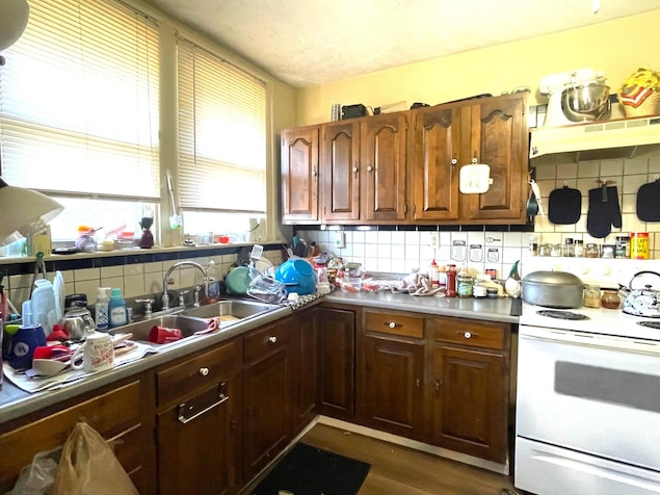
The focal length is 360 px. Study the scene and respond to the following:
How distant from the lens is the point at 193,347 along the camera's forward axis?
1.44 meters

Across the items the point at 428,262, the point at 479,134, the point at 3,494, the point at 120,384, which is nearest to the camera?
the point at 3,494

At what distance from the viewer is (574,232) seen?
7.20 ft

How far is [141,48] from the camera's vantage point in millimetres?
1889

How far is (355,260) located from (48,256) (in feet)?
6.51

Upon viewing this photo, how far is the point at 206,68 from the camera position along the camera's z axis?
2269mm

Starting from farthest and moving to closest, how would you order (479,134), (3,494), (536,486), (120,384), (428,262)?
(428,262), (479,134), (536,486), (120,384), (3,494)

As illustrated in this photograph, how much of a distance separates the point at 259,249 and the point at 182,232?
1.84 ft

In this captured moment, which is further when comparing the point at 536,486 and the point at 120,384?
the point at 536,486

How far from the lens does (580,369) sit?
5.43ft

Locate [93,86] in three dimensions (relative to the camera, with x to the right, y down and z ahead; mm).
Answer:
(-1131, -766, 1702)

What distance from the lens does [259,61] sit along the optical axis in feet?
8.47

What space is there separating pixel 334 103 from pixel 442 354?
210 centimetres

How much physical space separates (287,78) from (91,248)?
1978 mm

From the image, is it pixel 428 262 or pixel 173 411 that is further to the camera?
pixel 428 262

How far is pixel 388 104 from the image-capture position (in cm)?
272

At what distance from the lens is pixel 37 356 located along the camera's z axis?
3.73ft

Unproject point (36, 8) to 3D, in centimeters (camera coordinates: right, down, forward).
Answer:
(-122, -99, 148)

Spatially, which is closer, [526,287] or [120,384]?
[120,384]

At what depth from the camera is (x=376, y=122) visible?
2414mm

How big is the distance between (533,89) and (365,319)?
1.82 m

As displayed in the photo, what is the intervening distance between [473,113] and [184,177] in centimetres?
178

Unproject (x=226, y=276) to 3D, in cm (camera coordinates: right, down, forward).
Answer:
(-70, 19, 240)
